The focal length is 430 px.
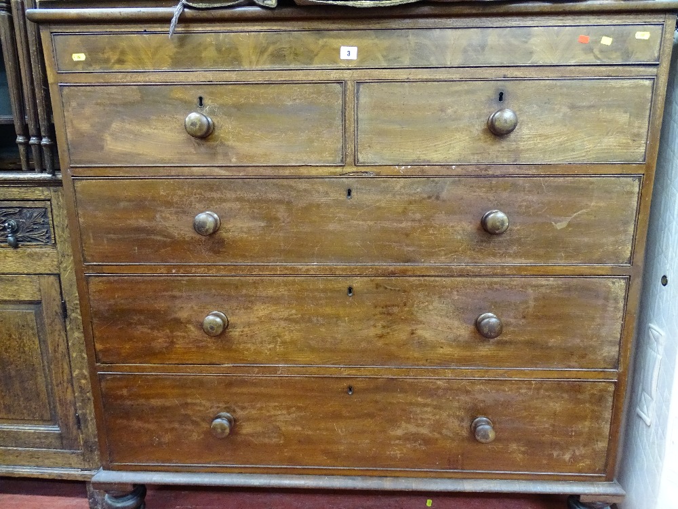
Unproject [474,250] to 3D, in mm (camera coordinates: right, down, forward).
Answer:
(324, -11, 1021)

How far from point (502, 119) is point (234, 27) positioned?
24.5 inches

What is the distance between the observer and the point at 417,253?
1030 mm

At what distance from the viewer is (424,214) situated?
1.01 m

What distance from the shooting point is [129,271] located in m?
1.07

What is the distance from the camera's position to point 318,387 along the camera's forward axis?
1.12m

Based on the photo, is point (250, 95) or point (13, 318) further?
point (13, 318)

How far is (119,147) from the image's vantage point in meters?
1.01

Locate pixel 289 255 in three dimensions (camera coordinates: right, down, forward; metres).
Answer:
(-0.12, 0.00, 1.04)

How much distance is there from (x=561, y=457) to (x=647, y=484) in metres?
0.24

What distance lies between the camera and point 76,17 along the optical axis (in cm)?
95

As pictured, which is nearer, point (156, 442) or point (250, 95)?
point (250, 95)

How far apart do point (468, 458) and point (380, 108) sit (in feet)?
3.00

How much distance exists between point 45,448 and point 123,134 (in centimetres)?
97

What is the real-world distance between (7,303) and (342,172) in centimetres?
101

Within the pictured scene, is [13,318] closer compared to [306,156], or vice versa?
[306,156]

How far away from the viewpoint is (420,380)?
1.10 m

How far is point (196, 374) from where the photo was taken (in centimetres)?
112

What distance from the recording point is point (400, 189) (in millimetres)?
1001

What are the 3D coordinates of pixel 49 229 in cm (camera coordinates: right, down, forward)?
(-78, -7, 115)

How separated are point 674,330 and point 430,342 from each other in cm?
58
